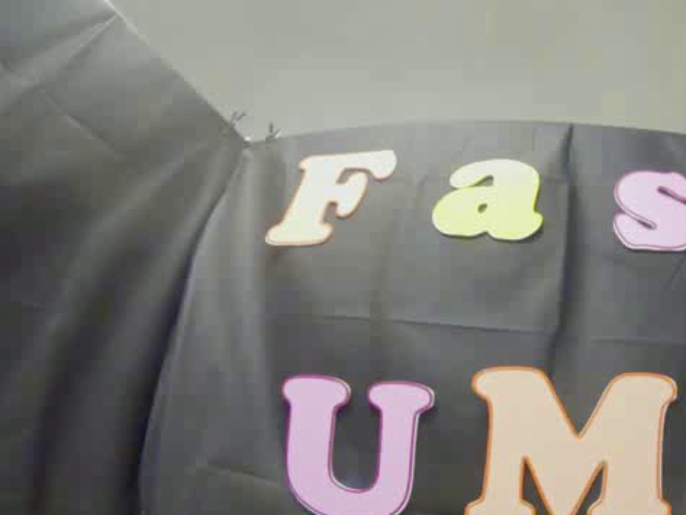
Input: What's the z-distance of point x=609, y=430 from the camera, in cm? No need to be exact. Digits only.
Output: 62
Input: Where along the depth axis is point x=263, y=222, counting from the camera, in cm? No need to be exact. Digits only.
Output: 119
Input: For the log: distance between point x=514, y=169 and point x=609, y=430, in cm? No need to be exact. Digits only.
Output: 69
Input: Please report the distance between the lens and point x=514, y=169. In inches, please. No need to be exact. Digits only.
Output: 41
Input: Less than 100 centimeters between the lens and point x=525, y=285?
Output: yep
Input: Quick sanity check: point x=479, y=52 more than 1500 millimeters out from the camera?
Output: yep
